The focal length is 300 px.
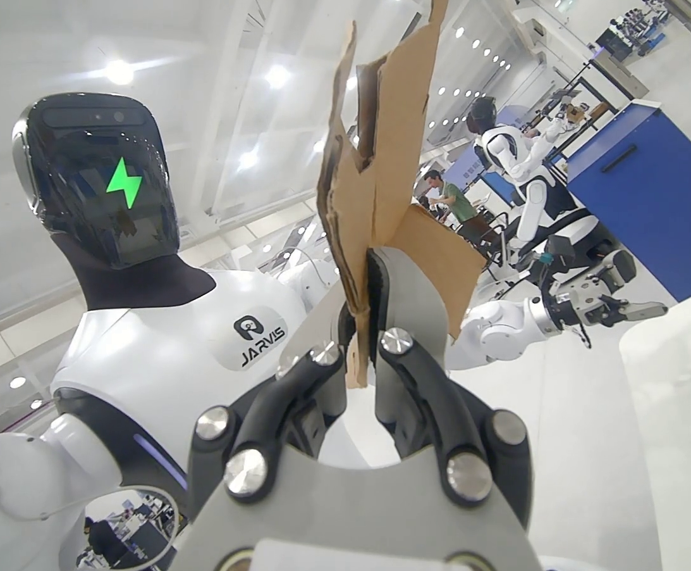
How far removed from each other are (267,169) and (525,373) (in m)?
5.523

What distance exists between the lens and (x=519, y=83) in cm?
599.3

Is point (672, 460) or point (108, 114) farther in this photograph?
point (672, 460)

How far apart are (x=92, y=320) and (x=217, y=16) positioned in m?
4.908

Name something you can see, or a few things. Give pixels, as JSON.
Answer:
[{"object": "carton", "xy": [377, 157]}]

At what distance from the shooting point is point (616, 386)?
4.294ft

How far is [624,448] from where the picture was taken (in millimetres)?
1077

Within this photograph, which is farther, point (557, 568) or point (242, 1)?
point (242, 1)

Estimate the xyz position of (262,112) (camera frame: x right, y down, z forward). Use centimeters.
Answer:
(-134.4, -288.0, 489.2)

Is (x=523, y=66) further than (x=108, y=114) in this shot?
Yes

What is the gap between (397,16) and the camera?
4.917 metres

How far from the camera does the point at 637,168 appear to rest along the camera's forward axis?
1070 mm

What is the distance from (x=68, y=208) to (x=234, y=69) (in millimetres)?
5030

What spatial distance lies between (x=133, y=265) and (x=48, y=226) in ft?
0.338

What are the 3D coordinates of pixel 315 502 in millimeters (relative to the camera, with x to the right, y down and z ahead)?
(-5, 40, 57)

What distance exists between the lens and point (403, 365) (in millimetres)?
81

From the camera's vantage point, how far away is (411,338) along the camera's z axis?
0.088m

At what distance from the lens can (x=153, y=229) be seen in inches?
15.62
